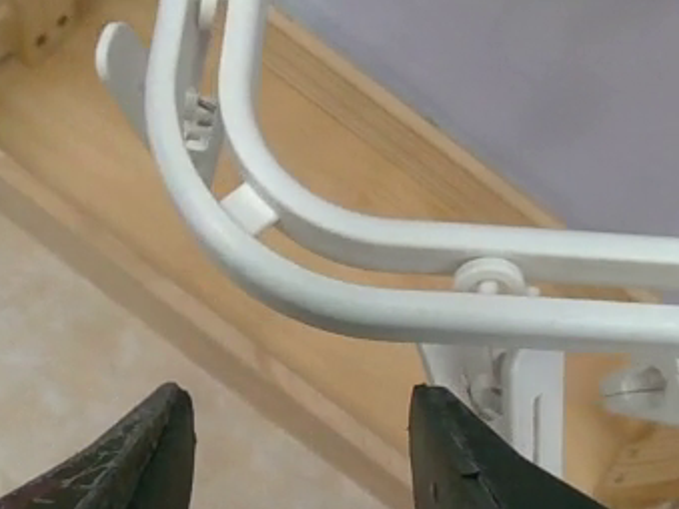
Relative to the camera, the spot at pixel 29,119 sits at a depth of 59.8 cm.
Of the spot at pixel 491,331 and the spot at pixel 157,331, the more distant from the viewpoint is the spot at pixel 157,331.
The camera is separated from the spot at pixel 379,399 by 59.5 cm.
